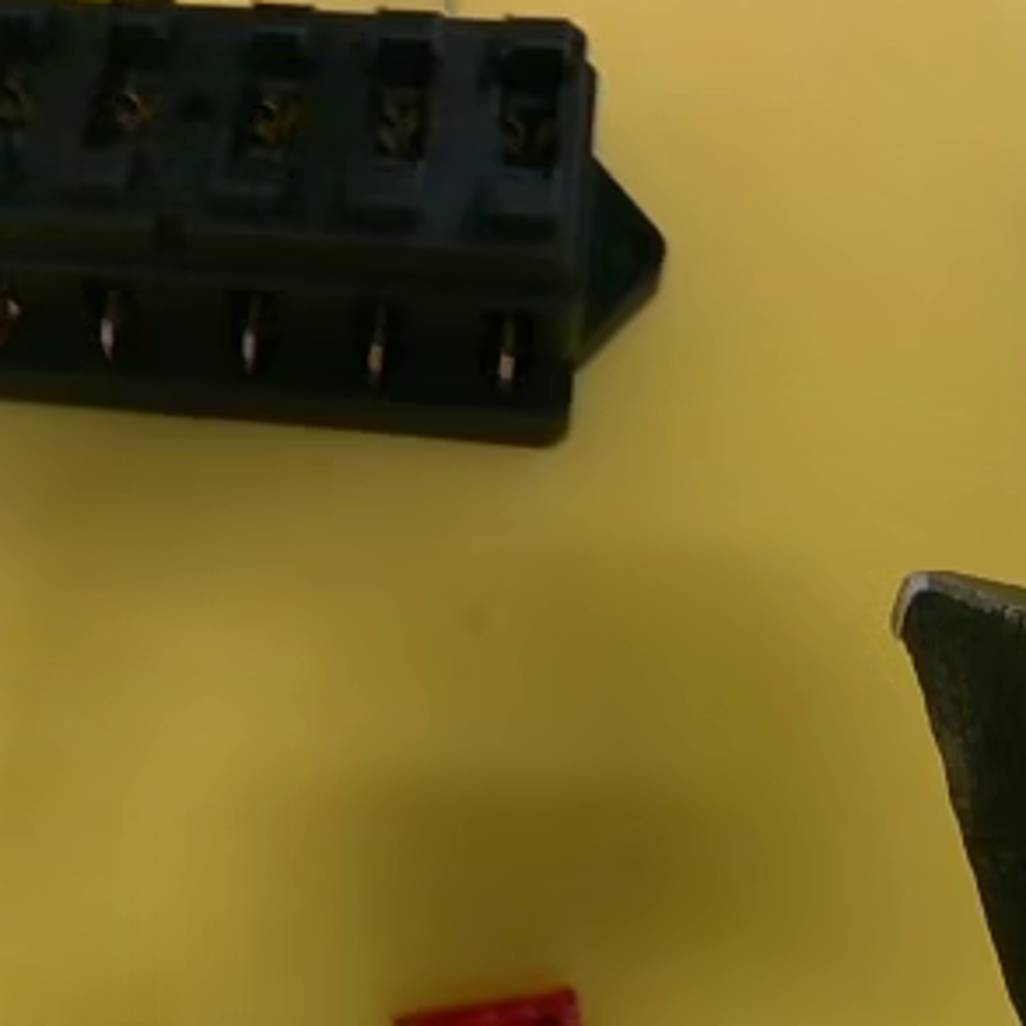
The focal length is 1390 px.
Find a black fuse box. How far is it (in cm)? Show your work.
Position in the image: (285, 215)
Edge pixels: (221, 416), (245, 7)
Size in pixels = sqrt((245 - 221)^2 + (416 - 7)^2) = 410 px
True size ≈ 4.8 cm
Distance from the camera = focal length * true size / size in pixels = 1390 * 4.8 / 410 = 16.3 cm
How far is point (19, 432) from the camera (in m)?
0.172
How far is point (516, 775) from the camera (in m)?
0.147
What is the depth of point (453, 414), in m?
0.162
